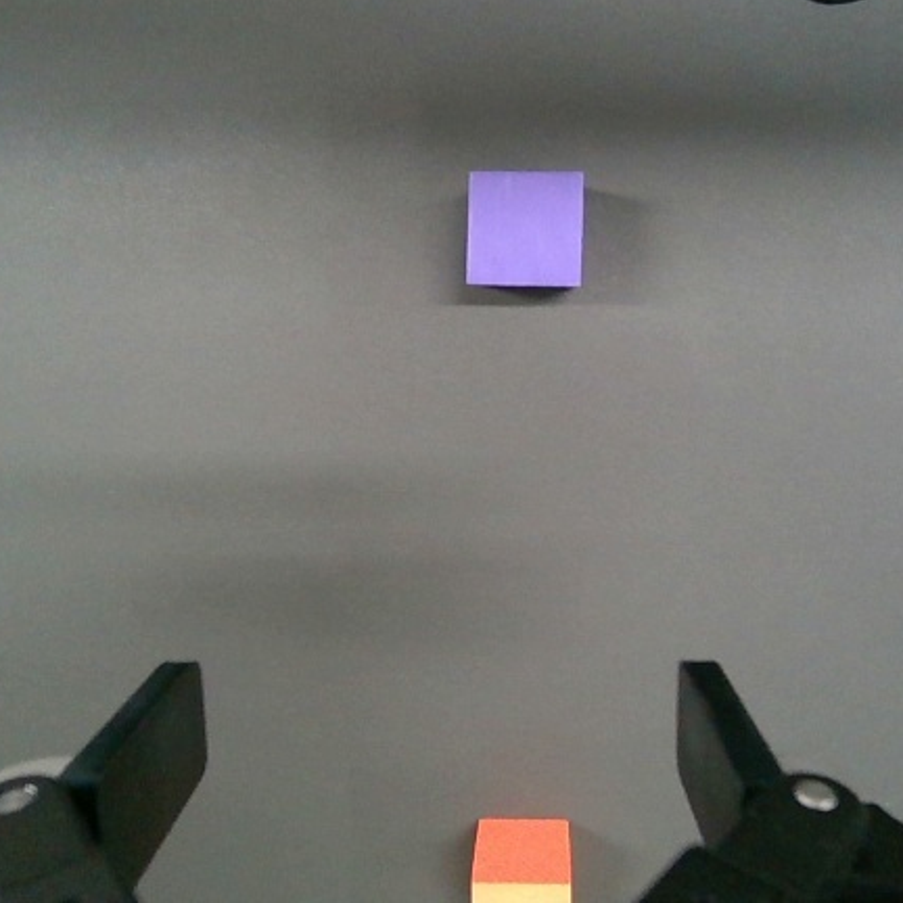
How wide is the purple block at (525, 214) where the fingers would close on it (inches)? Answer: 2.4in
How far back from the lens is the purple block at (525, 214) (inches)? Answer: 17.0in
